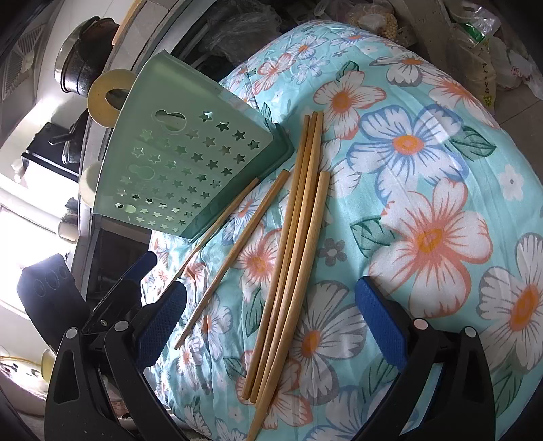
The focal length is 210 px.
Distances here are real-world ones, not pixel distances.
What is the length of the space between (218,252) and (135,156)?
0.390 feet

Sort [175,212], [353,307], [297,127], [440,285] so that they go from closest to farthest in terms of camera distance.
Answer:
[440,285], [353,307], [297,127], [175,212]

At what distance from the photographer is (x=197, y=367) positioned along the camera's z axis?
0.17m

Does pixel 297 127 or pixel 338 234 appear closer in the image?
pixel 338 234

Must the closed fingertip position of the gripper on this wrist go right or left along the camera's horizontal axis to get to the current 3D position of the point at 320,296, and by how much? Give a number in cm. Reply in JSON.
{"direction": "right", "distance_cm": 2.9}

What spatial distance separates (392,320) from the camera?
68mm

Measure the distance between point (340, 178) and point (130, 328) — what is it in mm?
139

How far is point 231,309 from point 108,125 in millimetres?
196

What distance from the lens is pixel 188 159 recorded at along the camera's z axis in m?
0.17

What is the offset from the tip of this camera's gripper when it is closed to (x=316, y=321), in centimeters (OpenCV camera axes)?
(2.7, 2.1, -1.8)

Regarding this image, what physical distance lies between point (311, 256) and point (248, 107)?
14.2cm

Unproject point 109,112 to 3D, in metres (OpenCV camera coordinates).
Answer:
(-0.135, -0.094, 0.118)

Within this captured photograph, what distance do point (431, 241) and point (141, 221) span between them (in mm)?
268

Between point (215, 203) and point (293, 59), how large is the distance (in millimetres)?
209

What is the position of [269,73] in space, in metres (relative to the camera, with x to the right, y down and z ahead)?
(0.000, -0.203, 0.227)

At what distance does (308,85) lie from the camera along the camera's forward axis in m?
0.17

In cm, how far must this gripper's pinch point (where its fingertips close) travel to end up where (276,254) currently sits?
2.7

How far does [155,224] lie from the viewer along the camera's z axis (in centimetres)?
22.8

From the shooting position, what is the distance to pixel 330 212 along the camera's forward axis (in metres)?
0.13

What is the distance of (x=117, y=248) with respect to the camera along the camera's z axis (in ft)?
4.03

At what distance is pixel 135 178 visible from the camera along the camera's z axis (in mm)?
162

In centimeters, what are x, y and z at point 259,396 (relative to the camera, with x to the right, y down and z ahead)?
(-0.7, 12.5, 11.3)

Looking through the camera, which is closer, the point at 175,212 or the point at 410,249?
the point at 410,249

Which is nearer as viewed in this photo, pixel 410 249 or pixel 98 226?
pixel 410 249

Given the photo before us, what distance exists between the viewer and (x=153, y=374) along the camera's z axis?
0.26 metres

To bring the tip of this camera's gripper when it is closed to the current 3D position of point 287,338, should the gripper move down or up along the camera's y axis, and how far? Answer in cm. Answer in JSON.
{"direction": "down", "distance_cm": 3.4}

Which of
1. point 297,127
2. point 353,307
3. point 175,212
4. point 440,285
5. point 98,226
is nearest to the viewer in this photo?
point 440,285
